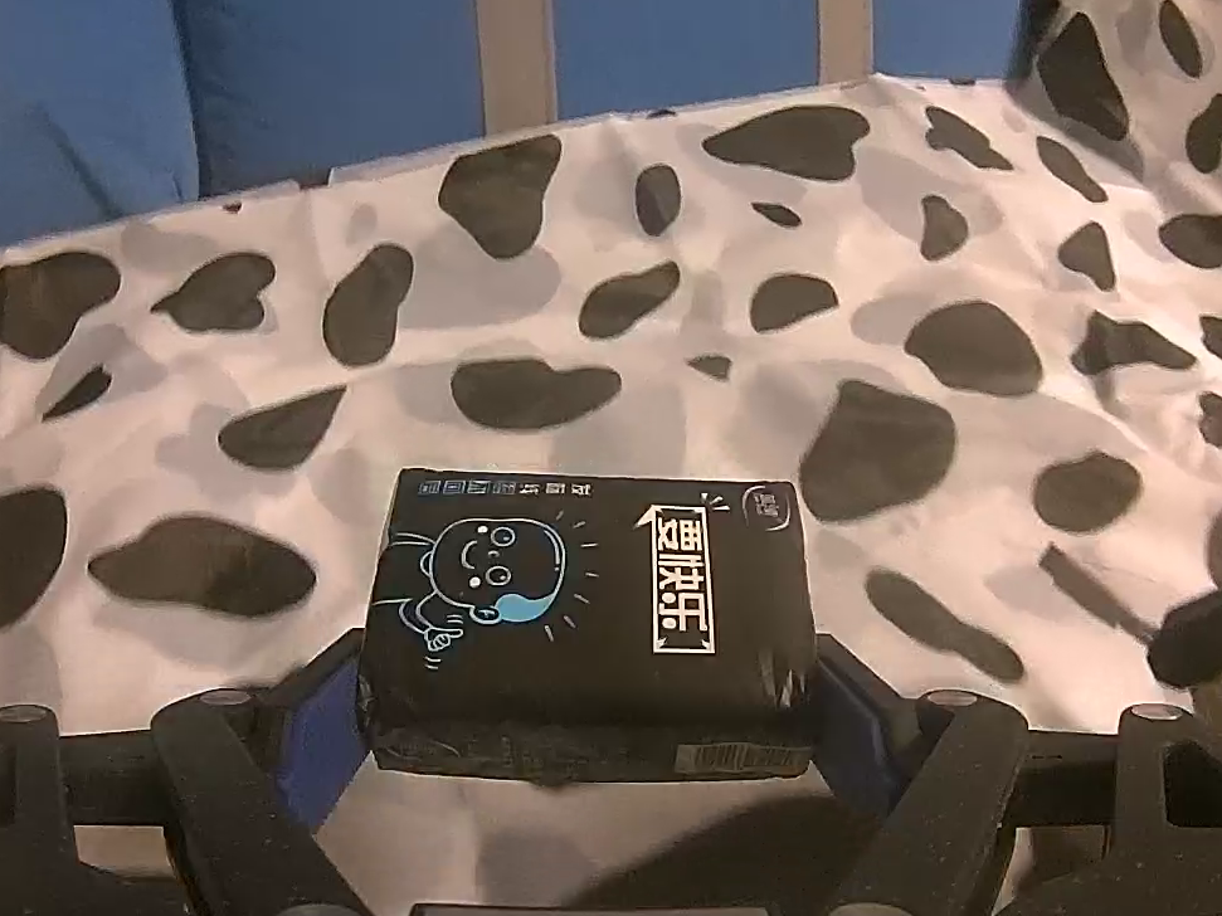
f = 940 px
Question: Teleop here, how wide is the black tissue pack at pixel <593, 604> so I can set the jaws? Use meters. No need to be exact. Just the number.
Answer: 0.07

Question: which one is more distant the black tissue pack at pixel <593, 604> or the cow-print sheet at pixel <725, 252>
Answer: cow-print sheet

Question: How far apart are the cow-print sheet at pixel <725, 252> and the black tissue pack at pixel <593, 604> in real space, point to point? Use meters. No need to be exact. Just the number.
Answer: 0.38

